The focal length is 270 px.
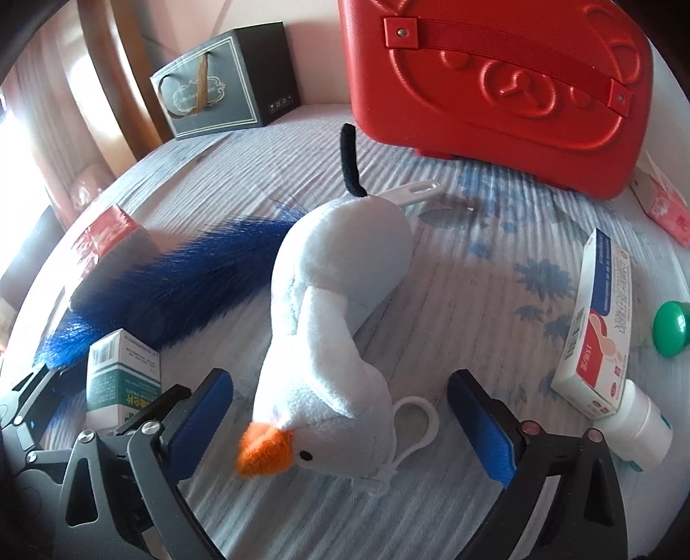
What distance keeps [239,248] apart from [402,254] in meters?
0.10

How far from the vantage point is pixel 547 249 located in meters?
0.14

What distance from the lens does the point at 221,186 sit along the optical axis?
0.25 meters

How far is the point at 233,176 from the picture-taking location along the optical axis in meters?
0.26

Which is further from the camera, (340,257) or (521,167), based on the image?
(521,167)

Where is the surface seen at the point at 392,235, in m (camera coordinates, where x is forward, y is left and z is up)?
(0.107, -0.022, 0.024)

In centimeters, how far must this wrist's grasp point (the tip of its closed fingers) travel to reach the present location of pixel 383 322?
3.1

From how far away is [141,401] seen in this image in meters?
0.10

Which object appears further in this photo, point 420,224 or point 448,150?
point 448,150

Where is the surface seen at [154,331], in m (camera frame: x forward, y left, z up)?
(0.132, 0.111, -0.023)

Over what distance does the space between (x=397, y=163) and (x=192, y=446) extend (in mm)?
251

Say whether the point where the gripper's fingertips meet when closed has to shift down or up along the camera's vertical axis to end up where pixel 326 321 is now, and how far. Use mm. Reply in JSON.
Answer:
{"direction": "up", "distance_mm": 28}

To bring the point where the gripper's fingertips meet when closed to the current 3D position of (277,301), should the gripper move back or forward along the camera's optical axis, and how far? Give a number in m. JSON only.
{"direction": "back", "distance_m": 0.033}

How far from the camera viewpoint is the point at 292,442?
69 mm

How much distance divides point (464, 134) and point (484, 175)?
46 mm

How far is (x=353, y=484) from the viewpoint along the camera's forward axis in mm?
91

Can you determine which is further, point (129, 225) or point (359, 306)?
point (129, 225)

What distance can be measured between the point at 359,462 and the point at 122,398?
11.2 centimetres

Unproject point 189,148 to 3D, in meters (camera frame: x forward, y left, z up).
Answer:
(0.371, 0.269, 0.261)

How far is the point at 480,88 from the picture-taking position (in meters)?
0.13

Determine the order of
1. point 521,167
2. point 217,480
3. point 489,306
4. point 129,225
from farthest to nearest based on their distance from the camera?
point 521,167, point 129,225, point 489,306, point 217,480

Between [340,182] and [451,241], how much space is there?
0.350 feet

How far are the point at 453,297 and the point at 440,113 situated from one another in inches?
5.86

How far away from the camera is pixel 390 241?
10.7 centimetres

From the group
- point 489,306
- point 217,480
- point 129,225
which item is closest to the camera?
point 217,480

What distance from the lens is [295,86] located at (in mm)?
353

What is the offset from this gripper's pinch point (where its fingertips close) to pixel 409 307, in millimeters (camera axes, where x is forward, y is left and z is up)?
(7, -36, 29)
